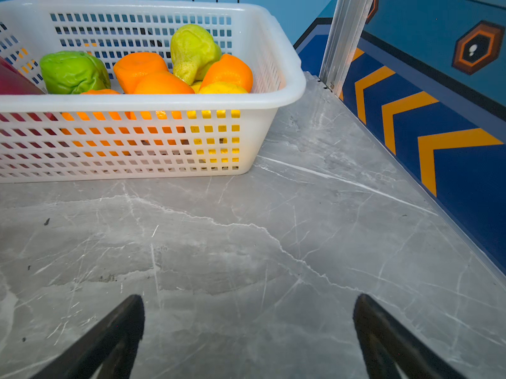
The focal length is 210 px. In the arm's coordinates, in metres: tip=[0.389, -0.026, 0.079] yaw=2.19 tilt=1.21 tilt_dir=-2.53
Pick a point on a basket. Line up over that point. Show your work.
Basket: at (28, 137)
Going straight down, the gripper lands at: (243, 335)
Error right in the picture: about -0.165 m
Error up in the picture: about 0.109 m
Picture right, in the arm's axes = (cos(yaw), sin(yaw)) = (cos(2.19), sin(2.19)) = (-0.580, 0.814)
Picture up, in the arm's axes = (-sin(yaw), cos(yaw)) = (-0.814, -0.580)
Move = error right * picture right + error up * picture up = -0.165 * (-0.580, 0.814) + 0.109 * (-0.814, -0.580) = (0.007, -0.198) m
Target = tip + move = (0.389, -0.026) + (0.007, -0.198) = (0.396, -0.224) m
Distance to move = sqrt(0.007^2 + (-0.198)^2) = 0.198 m
Lined up before the move (within 0.02 m)? 0.198 >= 0.02, so no
